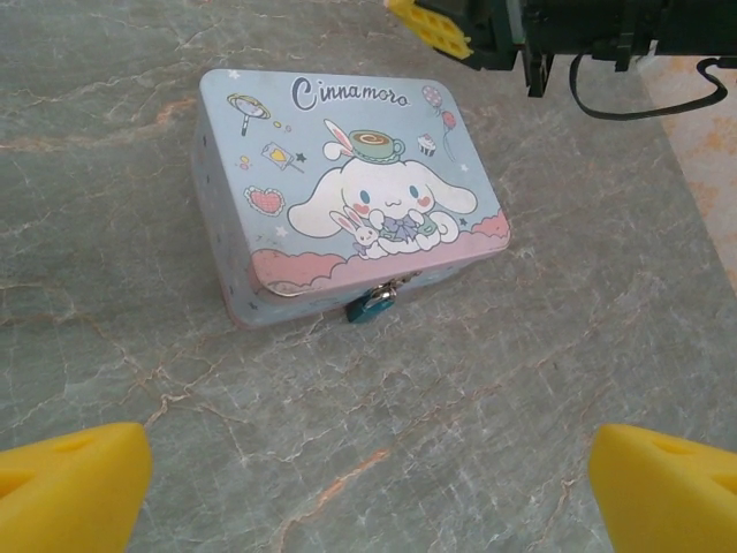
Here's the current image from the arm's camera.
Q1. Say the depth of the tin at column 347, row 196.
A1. 0.245m, roughly.

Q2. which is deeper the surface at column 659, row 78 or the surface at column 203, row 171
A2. the surface at column 659, row 78

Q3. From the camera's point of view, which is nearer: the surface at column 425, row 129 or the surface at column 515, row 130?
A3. Going with the surface at column 425, row 129.

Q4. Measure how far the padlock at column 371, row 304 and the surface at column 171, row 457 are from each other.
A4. ~0.137m

